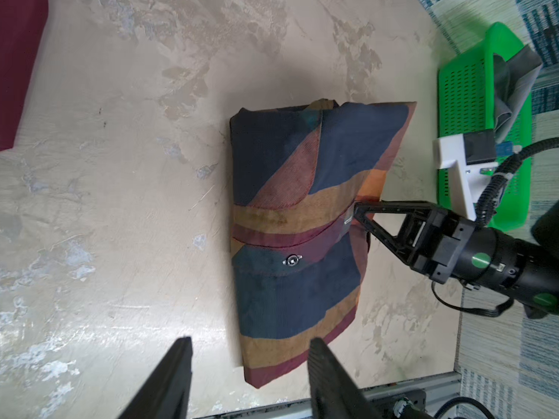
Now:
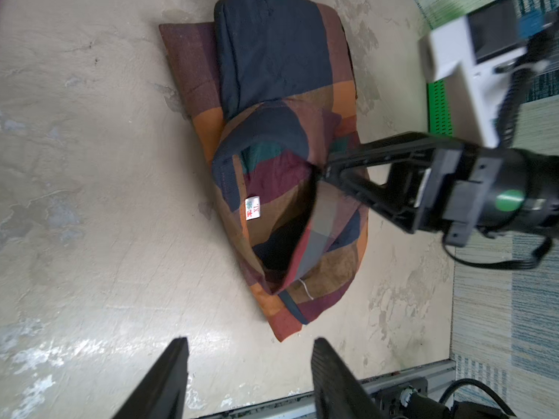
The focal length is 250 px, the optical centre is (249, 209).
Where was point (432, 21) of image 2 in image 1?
[448, 28]
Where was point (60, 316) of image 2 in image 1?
[77, 335]
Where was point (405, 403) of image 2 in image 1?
[398, 414]
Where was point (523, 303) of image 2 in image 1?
[535, 322]
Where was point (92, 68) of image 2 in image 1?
[102, 130]
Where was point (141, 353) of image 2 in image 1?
[142, 365]
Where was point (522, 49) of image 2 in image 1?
moved
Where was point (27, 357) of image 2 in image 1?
[52, 368]
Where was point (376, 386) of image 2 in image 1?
[369, 396]
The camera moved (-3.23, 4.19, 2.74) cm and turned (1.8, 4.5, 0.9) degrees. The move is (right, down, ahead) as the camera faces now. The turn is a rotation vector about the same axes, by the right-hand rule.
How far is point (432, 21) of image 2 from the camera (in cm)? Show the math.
Same point in image 1: (448, 28)
Lens distortion: small, but non-square pixels can throw off triangulation
Depth by eye ~ 59.9 cm
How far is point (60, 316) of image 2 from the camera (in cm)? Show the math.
Same point in image 1: (77, 335)
Lens distortion: small, but non-square pixels can throw off triangulation
Depth by eye ~ 17.3 cm
